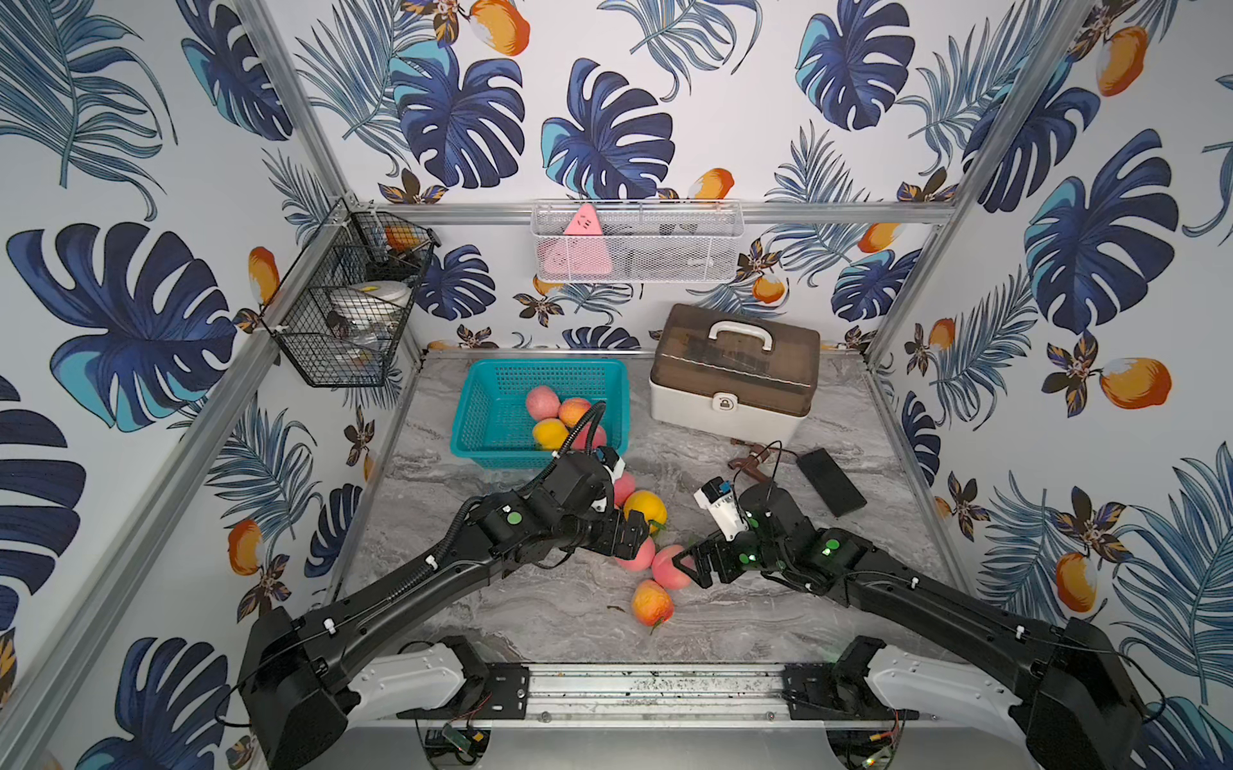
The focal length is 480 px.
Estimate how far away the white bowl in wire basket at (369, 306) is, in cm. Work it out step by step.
Actual span ≈ 11.7 cm
Edges: (334, 306), (404, 306)
Span in pixels = 404 − 334 = 70 px
Depth = focal length × actual span / span in pixels = 480 × 11.7 / 70 = 80.2 cm
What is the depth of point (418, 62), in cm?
76.4
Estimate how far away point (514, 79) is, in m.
0.783
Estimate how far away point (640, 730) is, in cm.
73.1
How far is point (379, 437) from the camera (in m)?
1.121
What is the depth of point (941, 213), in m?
0.955
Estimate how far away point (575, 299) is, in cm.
115.4
